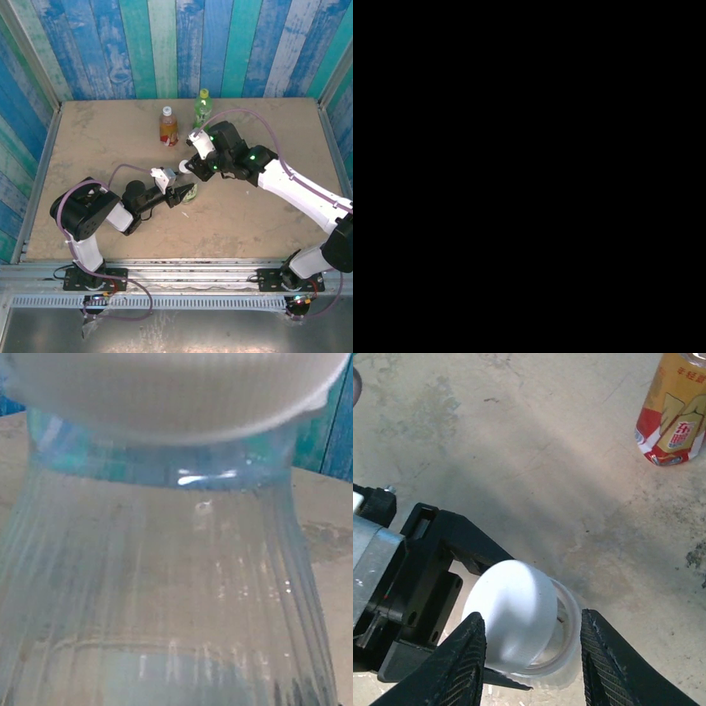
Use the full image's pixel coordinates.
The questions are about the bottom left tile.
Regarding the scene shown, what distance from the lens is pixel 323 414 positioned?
666 mm

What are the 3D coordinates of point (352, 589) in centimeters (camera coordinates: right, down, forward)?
(13.5, 4.6, 39.0)

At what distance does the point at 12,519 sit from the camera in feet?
1.263

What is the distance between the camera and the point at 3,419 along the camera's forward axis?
25.96 inches

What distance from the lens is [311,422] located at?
677 millimetres

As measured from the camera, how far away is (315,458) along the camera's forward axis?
0.692 m

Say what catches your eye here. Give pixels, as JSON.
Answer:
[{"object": "clear bottle", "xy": [138, 650]}]

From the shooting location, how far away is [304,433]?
68.7cm

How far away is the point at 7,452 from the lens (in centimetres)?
55.0

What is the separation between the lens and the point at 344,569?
16.45 inches
